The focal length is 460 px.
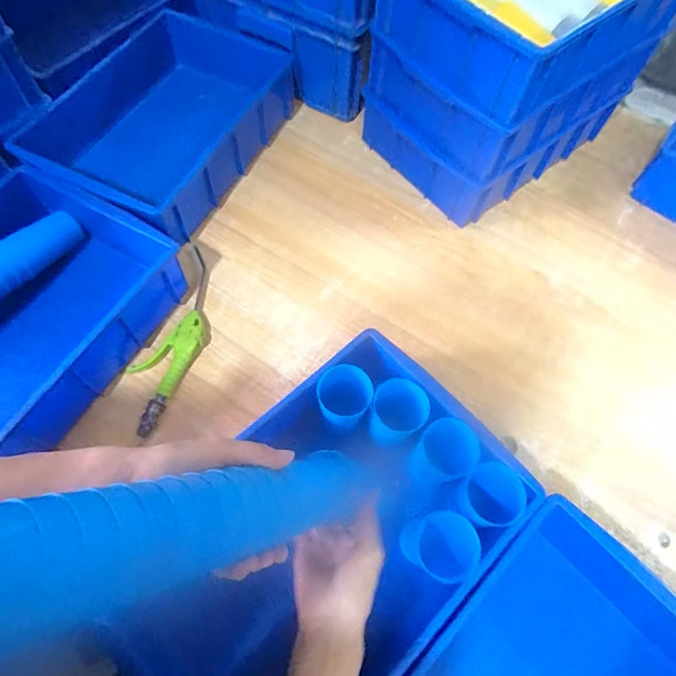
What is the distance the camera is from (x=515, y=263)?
0.74 m

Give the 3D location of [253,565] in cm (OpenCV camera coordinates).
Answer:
(-6.0, 16.0, 32.0)

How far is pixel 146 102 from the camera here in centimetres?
80.7

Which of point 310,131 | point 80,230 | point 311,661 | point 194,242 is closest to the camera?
point 311,661

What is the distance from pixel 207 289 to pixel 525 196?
1.829ft

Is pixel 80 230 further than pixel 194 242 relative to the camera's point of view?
No

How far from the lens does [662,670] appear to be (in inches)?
18.64

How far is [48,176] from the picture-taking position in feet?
2.05

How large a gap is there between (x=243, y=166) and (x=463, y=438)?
0.55 metres

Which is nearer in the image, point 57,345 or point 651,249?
point 57,345

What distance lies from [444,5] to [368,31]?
0.635 ft

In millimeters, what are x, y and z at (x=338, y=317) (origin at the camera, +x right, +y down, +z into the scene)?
(1, -30, 680)

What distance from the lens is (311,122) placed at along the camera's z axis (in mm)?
845

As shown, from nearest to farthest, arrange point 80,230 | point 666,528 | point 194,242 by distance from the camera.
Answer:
point 666,528 < point 80,230 < point 194,242

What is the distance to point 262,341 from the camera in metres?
0.65

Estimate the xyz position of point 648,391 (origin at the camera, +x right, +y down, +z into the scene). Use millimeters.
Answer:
(439, 76, 643)

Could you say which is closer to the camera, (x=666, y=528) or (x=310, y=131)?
(x=666, y=528)

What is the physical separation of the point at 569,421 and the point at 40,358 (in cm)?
71.5

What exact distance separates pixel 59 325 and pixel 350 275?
1.356 ft

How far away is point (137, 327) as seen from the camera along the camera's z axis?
622 mm

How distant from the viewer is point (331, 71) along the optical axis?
2.583 feet

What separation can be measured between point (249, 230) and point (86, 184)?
0.23m

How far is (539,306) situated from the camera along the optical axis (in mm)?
701
